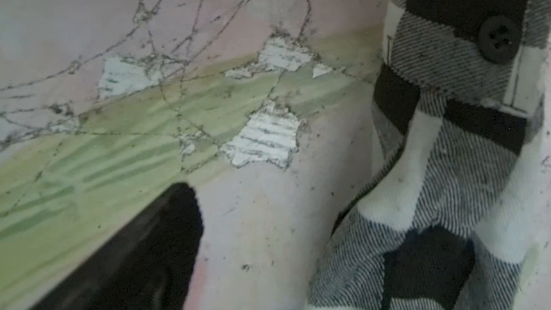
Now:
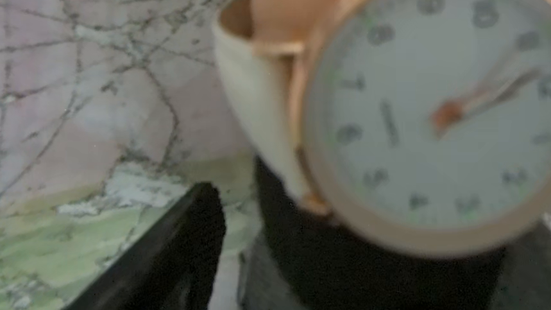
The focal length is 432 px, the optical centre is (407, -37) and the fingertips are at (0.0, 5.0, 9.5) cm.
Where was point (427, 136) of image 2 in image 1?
out of view
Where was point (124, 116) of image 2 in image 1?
[277, 4]
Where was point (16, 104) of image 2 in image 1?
out of view
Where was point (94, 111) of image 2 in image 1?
[259, 1]
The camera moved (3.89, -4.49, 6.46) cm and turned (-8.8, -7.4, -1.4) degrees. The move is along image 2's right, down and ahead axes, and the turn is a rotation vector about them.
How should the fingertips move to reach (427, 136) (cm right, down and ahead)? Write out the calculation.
Same point in image 1: out of view, so can't triangulate
Depth ≈ 5.3 cm
Right of the camera = (x − centre x) × depth / focal length = (427 − 407) × 5.3 / 432 = 0.2 cm
Down from the camera = (y − centre y) × depth / focal length = (136 − (-37)) × 5.3 / 432 = 2.1 cm
Offset = (right, down, depth) − fingertips = (0.2, 2.1, 5.3) − (0.0, 5.0, 9.5) = (0.2, -2.9, -4.2) cm
Between the fingers? no
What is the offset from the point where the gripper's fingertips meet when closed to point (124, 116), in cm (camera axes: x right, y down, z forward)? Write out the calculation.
Same point in image 1: (277, 4)
Lens distortion: small
Corrected for the turn = (277, 4) rotated by (8.8, 7.4, 1.4) degrees = (336, -65)
Parallax in x = 336 − 124 = 212 px
Pixels from centre = 336 − 407 = -71 px
Depth = (focal length × move right − pixels from centre × move ahead) / parallax = (432 × 3.89 − (-71) × 6.46) / 212 = (1680.48 − (-458.66)) / 212 = 2139.14 / 212 = 10.1 cm
Right of the camera ≈ -6.6 cm
Down from the camera ≈ 3.4 cm
Offset = (right, down, depth) − fingertips = (-6.6, 3.4, 10.1) − (0.0, 5.0, 9.5) = (-6.6, -1.6, 0.6) cm
Between the fingers? no
